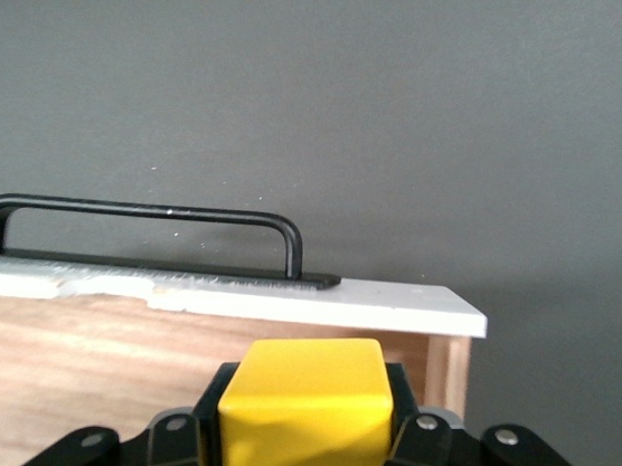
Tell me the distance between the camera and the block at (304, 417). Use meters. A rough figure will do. 0.12 metres
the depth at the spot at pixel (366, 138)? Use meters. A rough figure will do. 0.35 metres
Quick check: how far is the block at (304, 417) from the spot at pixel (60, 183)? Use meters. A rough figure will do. 0.34 metres
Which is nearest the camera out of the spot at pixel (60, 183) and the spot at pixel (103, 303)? the spot at pixel (103, 303)
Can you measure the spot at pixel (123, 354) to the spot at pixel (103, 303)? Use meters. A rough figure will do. 0.03 metres
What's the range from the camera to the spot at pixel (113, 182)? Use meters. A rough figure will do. 0.37 metres
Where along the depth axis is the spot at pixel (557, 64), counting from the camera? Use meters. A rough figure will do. 0.34 metres
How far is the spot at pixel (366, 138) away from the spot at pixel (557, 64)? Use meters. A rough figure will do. 0.17 metres
